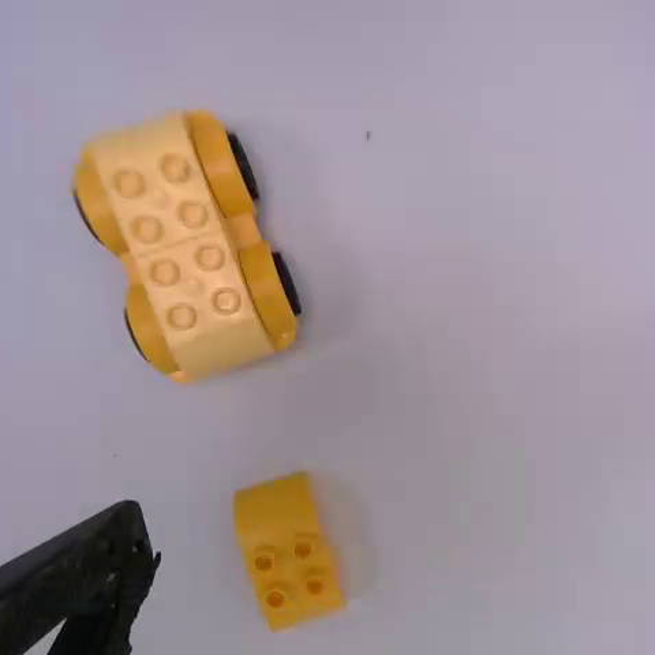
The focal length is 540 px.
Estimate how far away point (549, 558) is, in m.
0.249
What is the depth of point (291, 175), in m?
0.217
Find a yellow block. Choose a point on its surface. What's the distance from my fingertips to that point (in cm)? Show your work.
Where the fingertips would meet: at (410, 529), depth ≈ 9.5 cm
Yellow block: at (285, 546), depth ≈ 20.8 cm
Forward = object depth - fingertip depth = 20.8 - 9.5 = 11.3 cm
Right of the fingertips ≈ -4.8 cm
Down from the fingertips ≈ 4.8 cm
Distance = √(forward² + right² + down²) = √(11.3² + (-4.8)² + 4.8²) = 13.2 cm
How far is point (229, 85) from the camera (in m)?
0.211
